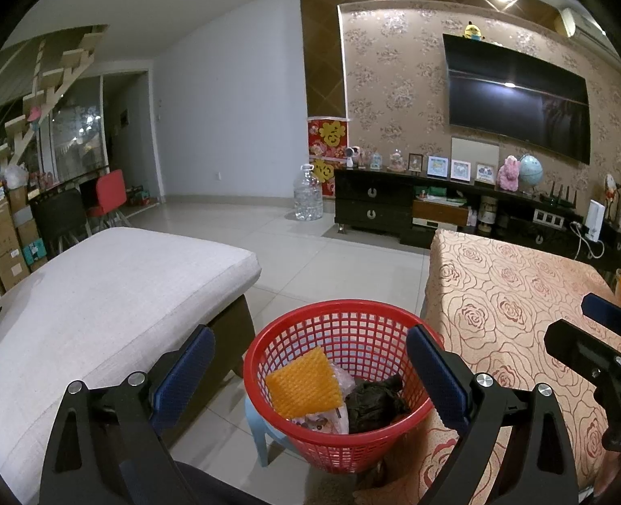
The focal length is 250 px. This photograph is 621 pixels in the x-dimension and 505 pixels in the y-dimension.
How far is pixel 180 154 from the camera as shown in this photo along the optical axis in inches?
105.05

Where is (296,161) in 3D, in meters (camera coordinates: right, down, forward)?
(-0.119, -0.792, 2.081)

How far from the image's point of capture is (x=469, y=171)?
1.20 m

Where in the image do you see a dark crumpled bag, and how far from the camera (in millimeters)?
(374, 402), 228 millimeters

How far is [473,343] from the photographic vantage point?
302mm

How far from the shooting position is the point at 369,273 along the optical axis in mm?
1237

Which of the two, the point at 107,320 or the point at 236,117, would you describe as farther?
the point at 236,117

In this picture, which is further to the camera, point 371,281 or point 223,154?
point 223,154

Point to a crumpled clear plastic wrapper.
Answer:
(329, 420)

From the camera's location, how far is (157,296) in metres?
0.40

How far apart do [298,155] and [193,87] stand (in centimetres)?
163.4

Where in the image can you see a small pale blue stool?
[265, 433]

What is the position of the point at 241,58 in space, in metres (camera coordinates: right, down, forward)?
(-0.660, -1.883, 1.825)

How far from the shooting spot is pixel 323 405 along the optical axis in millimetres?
214

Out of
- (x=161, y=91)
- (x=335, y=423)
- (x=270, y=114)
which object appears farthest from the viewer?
(x=161, y=91)

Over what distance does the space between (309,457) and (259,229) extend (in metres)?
1.72

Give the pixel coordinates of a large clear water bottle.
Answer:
(308, 194)

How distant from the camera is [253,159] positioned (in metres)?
2.27

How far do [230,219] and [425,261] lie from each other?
1.61 metres

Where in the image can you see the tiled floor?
(309, 258)

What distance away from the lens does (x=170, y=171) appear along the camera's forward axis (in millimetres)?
2870

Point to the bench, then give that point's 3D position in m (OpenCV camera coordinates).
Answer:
(511, 287), at (0.439, 0.071, 0.411)

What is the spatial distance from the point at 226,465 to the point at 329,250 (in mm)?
1222
